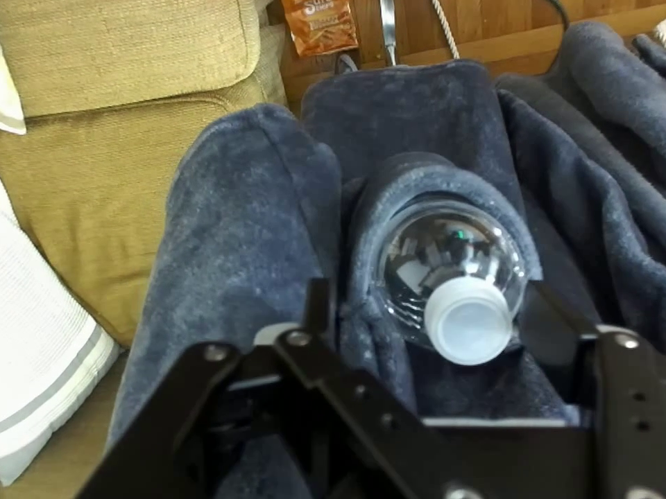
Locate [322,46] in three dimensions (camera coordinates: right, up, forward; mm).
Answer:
(-22, 441, 1106)

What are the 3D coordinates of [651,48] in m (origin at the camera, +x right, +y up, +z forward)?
(0.337, 0.214, 0.541)

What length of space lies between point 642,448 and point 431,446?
0.108 ft

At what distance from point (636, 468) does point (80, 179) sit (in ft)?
2.896

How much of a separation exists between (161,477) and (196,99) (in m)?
0.726

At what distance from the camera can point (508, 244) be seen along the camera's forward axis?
0.201 meters

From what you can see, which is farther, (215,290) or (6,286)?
(6,286)

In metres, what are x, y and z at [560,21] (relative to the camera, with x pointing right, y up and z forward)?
(0.478, 0.482, 1.075)

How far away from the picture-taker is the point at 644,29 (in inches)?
42.21

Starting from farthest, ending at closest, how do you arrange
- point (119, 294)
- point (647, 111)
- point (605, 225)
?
point (119, 294)
point (647, 111)
point (605, 225)

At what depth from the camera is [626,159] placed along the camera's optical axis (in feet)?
1.464

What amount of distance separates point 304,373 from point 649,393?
6.7 cm

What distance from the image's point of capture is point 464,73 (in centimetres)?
52.0

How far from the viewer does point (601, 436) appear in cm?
8.4

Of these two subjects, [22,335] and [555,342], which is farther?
[22,335]

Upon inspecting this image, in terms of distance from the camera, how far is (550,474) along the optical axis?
8.4 centimetres

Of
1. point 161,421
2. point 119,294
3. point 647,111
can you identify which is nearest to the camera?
point 161,421

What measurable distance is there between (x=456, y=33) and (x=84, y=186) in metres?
0.802

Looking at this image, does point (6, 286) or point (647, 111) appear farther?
point (6, 286)

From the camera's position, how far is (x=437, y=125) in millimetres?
467

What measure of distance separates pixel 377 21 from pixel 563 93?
608mm

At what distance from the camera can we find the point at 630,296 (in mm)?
285

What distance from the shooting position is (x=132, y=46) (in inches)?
27.05
